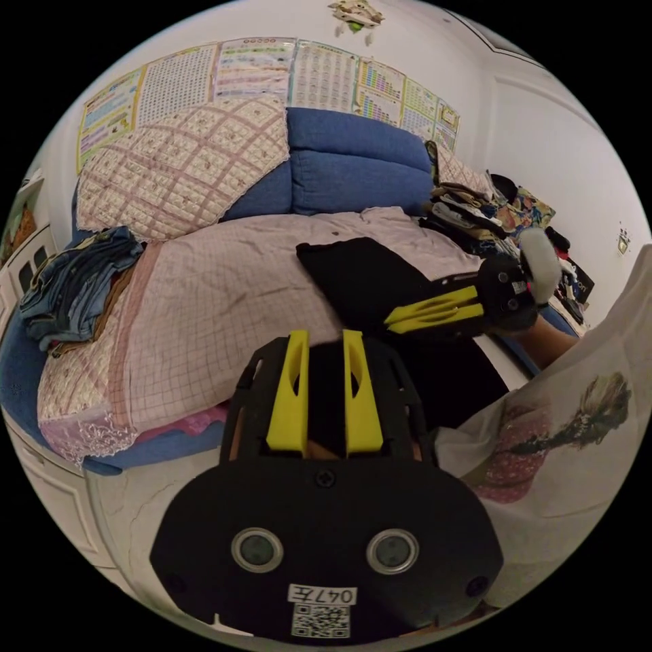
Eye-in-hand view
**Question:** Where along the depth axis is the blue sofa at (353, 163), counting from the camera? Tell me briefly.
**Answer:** From the lens, the blue sofa at (353, 163) is about 113.5 centimeters away.

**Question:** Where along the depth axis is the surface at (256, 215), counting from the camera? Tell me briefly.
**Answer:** From the lens, the surface at (256, 215) is about 108.6 centimeters away.

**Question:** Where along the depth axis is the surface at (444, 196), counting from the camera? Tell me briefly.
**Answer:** From the lens, the surface at (444, 196) is about 113.7 centimeters away.

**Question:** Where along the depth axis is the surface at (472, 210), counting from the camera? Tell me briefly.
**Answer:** From the lens, the surface at (472, 210) is about 99.5 centimeters away.

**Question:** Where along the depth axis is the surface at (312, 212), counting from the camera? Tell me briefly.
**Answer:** From the lens, the surface at (312, 212) is about 125.8 centimeters away.

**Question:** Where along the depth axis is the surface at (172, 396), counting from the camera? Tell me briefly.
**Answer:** From the lens, the surface at (172, 396) is about 35.2 centimeters away.

